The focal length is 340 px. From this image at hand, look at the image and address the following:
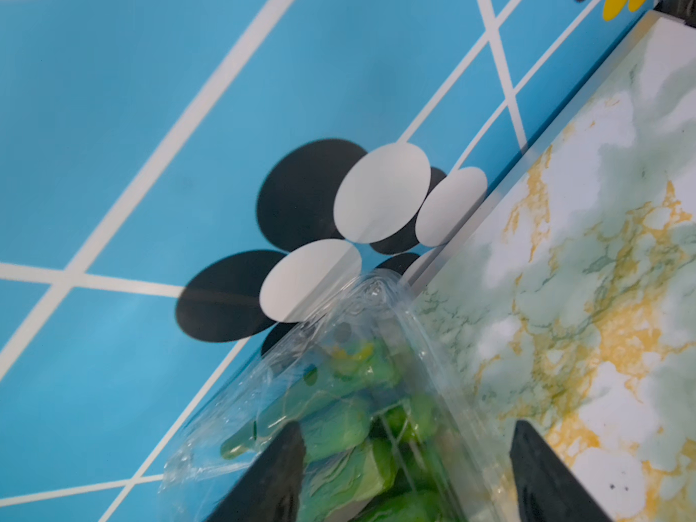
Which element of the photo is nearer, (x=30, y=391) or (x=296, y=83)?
(x=296, y=83)

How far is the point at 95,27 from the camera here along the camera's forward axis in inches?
3.50

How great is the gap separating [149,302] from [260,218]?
53 mm

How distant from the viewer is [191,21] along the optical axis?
0.096 metres

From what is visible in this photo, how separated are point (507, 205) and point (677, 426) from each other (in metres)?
0.117

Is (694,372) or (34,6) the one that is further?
(694,372)

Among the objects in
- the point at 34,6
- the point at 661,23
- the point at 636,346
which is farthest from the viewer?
the point at 661,23

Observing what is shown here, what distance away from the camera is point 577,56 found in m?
0.173

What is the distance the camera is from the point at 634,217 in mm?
143

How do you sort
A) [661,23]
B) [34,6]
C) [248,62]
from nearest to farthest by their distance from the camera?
[34,6] → [248,62] → [661,23]

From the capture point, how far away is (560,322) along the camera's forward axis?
0.153 metres

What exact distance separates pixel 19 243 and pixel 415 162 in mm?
147

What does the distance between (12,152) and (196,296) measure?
74mm

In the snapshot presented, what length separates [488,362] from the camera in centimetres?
16.9

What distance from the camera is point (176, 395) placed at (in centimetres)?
19.4

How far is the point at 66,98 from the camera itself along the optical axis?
0.314ft

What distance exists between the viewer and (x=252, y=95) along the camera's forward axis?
4.53 inches

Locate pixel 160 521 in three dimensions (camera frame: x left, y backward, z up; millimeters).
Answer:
(128, -264, -169)

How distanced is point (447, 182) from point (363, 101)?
7.7 cm

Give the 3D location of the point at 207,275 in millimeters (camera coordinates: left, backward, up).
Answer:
(58, -153, -5)

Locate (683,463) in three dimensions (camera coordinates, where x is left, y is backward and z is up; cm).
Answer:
(-13.0, -11.8, -7.4)

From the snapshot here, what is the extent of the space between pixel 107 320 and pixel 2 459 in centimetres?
7.8
